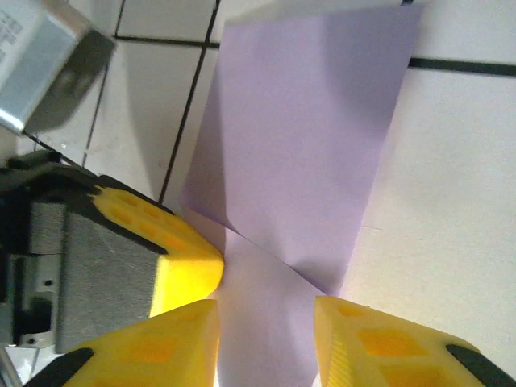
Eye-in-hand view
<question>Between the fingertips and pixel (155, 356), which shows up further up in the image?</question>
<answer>the fingertips</answer>
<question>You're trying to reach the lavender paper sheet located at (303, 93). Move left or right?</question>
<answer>right</answer>
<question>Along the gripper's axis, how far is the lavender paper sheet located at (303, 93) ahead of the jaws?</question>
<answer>71 mm</answer>
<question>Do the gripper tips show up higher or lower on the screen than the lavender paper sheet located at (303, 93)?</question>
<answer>lower</answer>
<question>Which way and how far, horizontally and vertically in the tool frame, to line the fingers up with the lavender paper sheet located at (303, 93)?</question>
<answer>right 17 mm, then up 52 mm</answer>
